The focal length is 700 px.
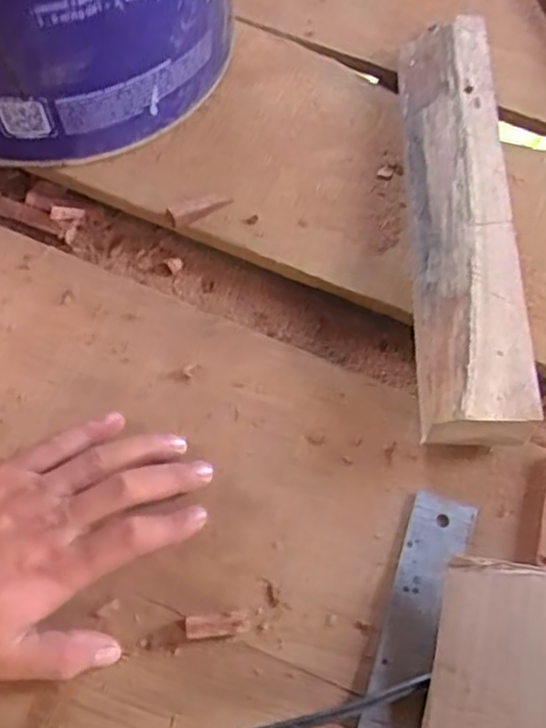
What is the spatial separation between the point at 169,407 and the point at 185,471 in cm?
5.0

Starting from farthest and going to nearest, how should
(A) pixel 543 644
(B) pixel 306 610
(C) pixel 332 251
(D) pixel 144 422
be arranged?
(C) pixel 332 251
(D) pixel 144 422
(B) pixel 306 610
(A) pixel 543 644

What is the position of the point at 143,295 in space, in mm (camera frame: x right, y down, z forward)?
(-84, -44, 463)

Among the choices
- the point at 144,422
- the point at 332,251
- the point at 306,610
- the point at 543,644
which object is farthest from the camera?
the point at 332,251

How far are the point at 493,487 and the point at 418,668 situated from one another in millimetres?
113

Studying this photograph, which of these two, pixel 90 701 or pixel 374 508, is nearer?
pixel 90 701

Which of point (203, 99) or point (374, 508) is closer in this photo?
point (374, 508)

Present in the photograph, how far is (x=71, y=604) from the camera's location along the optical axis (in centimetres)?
37.5

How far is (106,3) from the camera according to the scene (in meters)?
0.397

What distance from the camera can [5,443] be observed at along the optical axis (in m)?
0.414

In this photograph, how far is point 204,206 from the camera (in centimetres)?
47.4

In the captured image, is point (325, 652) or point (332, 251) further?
point (332, 251)

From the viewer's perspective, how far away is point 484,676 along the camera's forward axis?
1.116 ft

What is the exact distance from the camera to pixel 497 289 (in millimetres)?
415

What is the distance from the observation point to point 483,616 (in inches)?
13.80

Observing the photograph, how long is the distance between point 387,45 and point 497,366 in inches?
11.60

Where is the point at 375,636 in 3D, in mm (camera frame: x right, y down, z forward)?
(55, 146, 369)

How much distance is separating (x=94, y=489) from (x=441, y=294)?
23.1 centimetres

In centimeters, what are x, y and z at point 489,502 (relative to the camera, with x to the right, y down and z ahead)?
(12.6, 8.1, 40.2)

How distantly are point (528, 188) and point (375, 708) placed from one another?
0.360m

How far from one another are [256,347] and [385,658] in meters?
0.199

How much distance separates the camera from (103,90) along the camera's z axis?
0.447 meters

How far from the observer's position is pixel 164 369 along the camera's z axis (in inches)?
17.18
